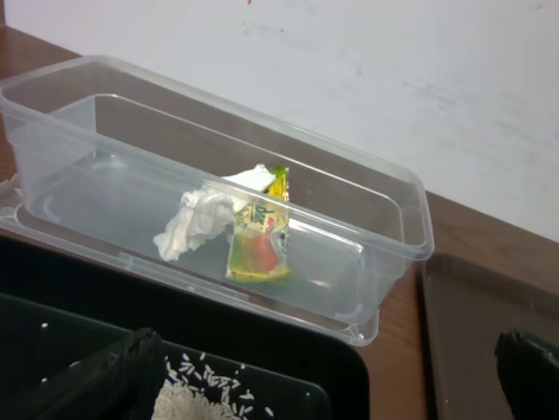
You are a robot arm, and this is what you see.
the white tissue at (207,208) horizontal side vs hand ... left
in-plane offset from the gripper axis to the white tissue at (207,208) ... left 8 centimeters, down 4 centimeters
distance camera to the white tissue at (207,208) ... 26 centimeters
